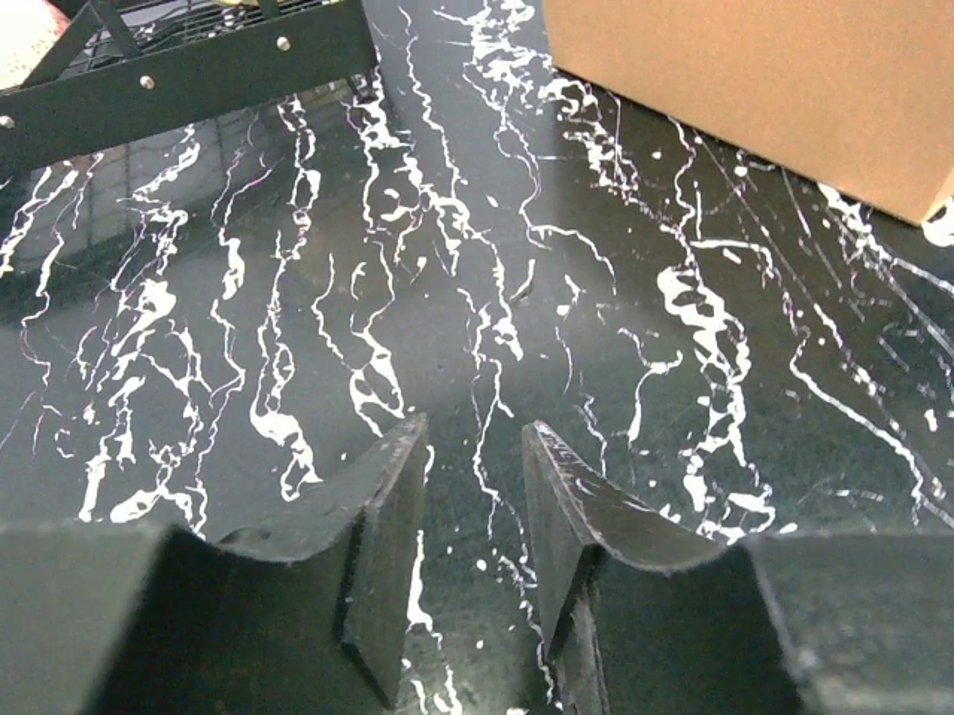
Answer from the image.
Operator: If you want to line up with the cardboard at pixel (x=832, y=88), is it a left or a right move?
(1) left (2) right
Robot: (2)
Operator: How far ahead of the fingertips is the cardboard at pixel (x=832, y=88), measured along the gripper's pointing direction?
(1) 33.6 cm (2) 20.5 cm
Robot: (2)
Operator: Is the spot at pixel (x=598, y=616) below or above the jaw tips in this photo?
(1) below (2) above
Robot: (1)
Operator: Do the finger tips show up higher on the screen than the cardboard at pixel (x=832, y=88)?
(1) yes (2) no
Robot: (2)
